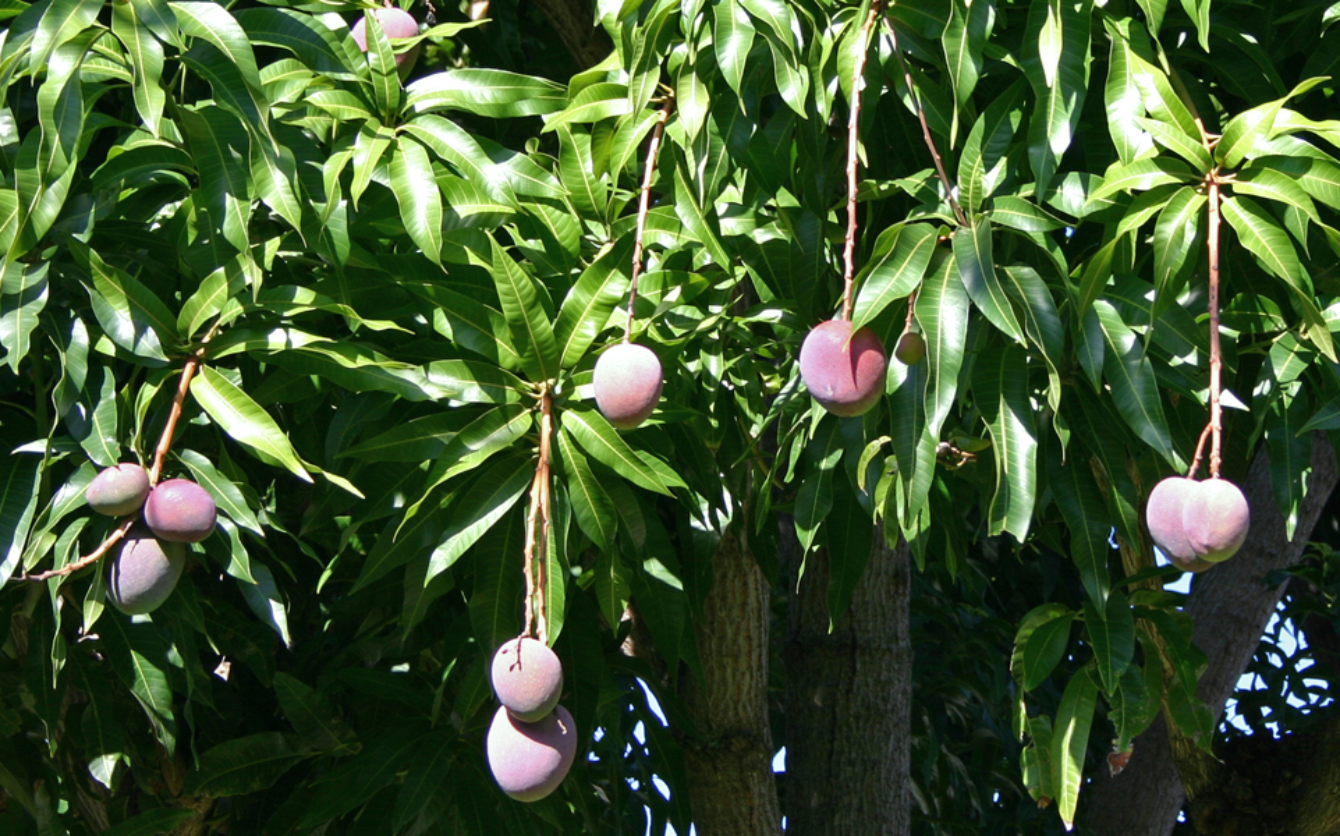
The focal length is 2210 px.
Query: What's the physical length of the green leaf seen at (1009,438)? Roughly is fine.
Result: Approximately 0.2 metres.
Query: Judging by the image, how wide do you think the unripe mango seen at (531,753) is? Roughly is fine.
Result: Approximately 0.1 metres.
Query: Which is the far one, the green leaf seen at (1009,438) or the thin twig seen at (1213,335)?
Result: The green leaf.
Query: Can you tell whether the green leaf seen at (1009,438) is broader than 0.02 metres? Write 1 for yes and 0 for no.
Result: 1
